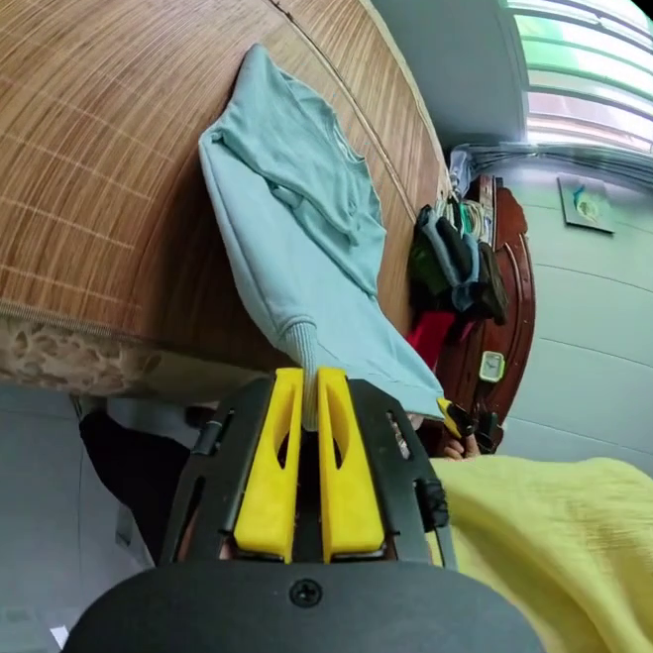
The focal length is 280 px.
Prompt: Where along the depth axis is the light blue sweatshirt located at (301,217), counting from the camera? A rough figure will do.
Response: 41 centimetres

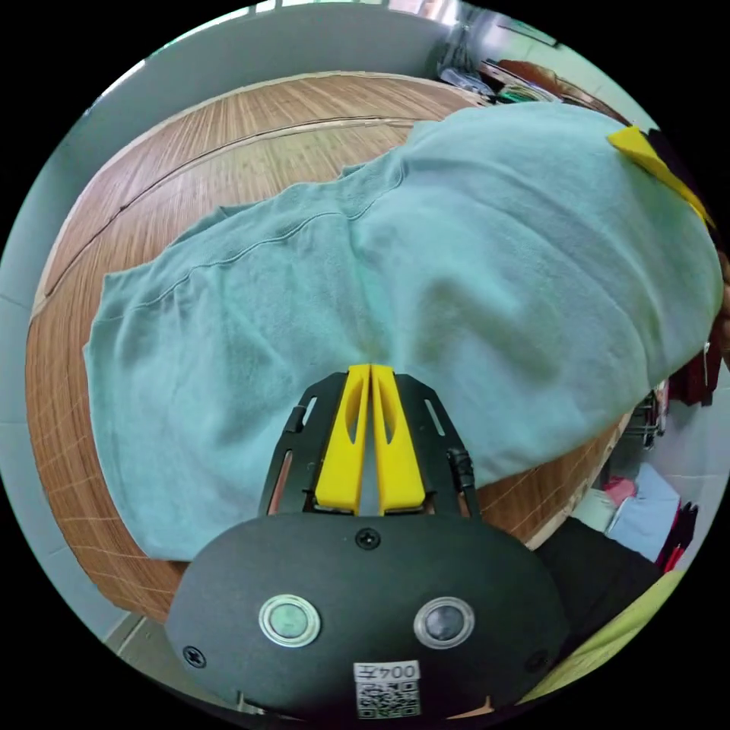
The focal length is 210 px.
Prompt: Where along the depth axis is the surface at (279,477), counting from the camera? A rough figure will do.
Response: 7 centimetres

